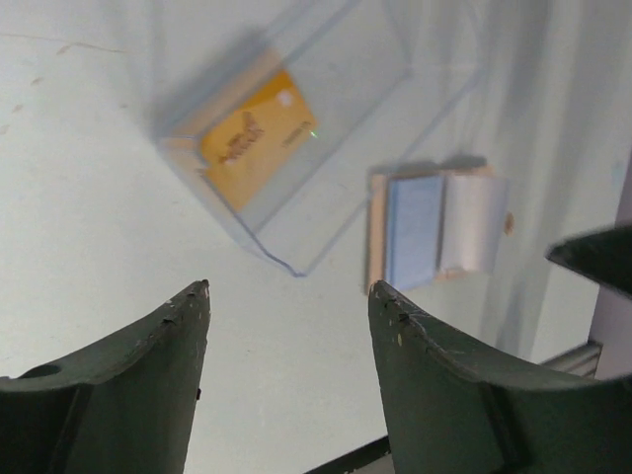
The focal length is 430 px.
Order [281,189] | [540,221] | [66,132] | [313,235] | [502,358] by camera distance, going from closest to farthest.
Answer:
[502,358] < [66,132] < [281,189] < [313,235] < [540,221]

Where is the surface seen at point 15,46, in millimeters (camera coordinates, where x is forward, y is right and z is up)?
(181, -135, 85)

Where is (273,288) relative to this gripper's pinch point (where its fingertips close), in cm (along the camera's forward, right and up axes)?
(14.9, -2.1, -1.7)

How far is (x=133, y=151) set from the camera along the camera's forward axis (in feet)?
0.729

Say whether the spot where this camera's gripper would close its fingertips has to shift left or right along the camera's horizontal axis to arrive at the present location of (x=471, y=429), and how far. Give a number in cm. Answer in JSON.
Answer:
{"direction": "right", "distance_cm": 3.4}

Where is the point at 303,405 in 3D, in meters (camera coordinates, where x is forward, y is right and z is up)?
(0.341, -0.010, -0.136)

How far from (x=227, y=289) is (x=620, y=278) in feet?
0.877

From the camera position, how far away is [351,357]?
36.4 centimetres

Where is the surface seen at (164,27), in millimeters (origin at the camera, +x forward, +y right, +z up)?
(219, -80, 111)

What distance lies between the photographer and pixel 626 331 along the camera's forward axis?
2.325ft

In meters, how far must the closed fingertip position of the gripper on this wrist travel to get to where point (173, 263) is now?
0.125

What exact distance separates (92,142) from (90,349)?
0.511 ft

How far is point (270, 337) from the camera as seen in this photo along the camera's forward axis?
0.306m

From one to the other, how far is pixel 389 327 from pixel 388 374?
1.3 cm

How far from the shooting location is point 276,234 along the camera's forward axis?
29.0cm

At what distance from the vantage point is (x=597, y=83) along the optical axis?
1.767 feet

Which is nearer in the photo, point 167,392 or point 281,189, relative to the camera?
point 167,392

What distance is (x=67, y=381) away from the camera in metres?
0.064

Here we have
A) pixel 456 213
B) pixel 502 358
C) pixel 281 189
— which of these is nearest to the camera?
pixel 502 358

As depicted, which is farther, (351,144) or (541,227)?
(541,227)

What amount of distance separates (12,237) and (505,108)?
42.5cm

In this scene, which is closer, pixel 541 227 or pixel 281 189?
pixel 281 189

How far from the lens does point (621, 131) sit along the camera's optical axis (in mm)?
614

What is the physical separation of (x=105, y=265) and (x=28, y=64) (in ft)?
0.339

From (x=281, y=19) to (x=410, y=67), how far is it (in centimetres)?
12.1

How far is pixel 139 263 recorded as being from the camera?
236 millimetres

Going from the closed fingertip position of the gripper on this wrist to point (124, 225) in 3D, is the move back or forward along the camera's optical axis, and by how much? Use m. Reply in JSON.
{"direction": "forward", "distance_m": 0.078}
